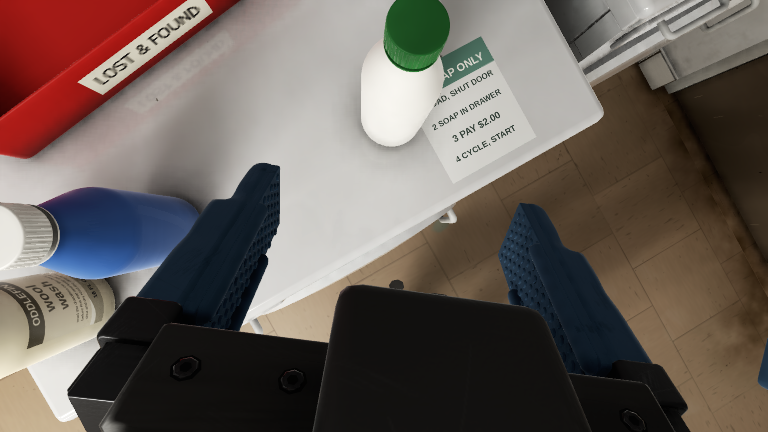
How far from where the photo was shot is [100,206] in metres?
0.267

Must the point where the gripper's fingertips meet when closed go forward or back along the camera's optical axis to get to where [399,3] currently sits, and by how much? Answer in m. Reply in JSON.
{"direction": "forward", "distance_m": 0.064}

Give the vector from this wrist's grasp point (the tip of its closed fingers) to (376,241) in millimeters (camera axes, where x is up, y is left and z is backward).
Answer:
(-29, 13, -264)

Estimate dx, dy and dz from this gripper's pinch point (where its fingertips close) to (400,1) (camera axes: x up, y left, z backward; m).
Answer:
(0.123, -0.005, -0.064)

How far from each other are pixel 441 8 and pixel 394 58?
0.126 feet

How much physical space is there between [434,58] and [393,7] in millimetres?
38

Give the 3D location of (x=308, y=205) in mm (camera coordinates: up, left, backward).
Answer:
(11, 82, -416)

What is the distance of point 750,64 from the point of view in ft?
3.727

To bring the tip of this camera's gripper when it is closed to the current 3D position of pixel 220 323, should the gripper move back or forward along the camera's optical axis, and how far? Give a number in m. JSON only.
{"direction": "back", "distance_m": 0.056}

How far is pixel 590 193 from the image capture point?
1.392m

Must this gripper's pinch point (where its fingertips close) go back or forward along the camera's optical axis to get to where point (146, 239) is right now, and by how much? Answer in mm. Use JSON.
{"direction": "forward", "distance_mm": 140}

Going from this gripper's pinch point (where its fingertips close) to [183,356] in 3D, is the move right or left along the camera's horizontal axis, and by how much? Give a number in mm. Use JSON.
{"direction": "left", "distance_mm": 39}

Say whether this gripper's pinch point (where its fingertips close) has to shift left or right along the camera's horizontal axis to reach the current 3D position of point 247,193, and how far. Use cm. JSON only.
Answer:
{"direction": "left", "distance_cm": 5.0}

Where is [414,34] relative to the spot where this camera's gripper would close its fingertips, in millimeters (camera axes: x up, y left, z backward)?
(104, -13, -64)

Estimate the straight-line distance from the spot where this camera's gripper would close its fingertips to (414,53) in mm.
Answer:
114

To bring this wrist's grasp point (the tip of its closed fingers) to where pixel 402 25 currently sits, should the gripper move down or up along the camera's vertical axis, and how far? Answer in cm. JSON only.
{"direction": "up", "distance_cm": 10.9}

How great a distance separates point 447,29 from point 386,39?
0.036 m

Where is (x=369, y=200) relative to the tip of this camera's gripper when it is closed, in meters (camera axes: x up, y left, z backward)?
(0.016, 0.021, -0.263)

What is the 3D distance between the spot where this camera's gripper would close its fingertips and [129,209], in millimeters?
233

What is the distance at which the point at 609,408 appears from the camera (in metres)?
0.070
